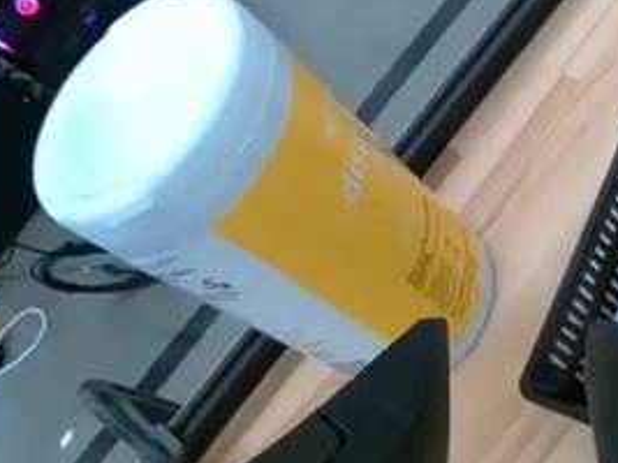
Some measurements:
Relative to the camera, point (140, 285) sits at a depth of 204.6 cm.
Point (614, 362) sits 8.6 cm from the camera.
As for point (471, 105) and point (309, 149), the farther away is point (471, 105).
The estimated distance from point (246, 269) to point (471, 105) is 23.4 cm.
